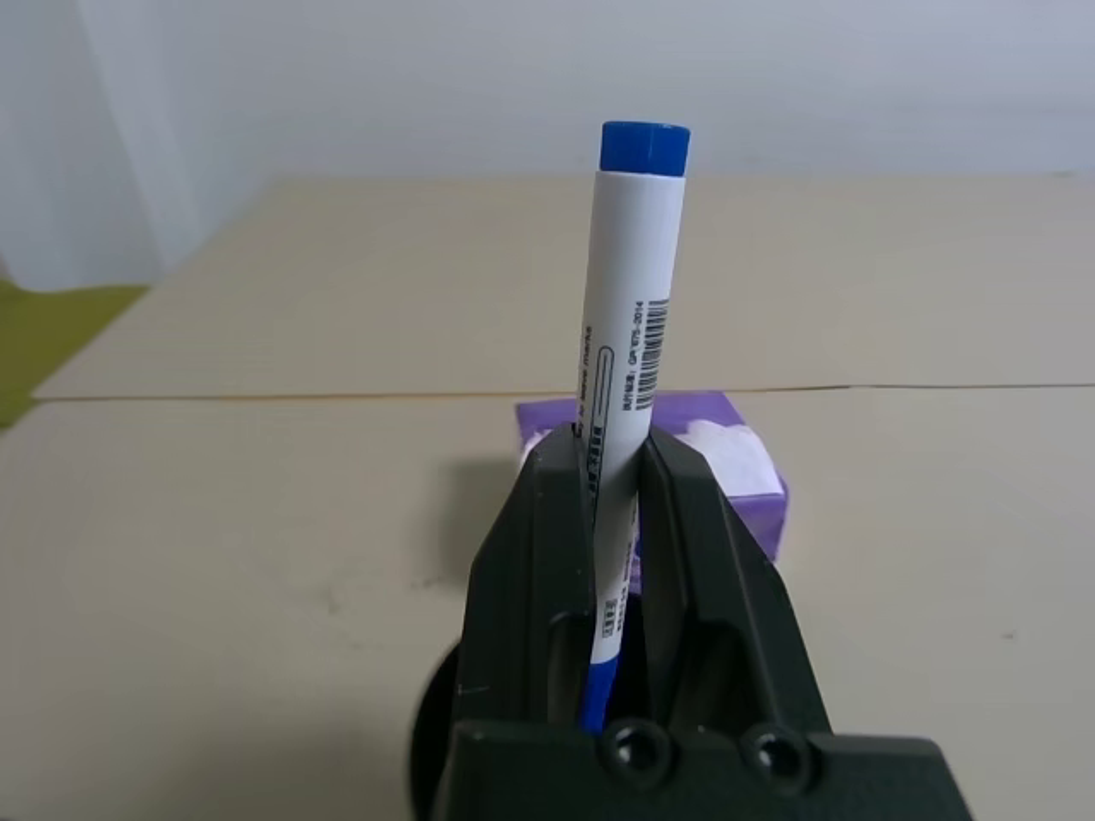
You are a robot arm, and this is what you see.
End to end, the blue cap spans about 0.014 metres.
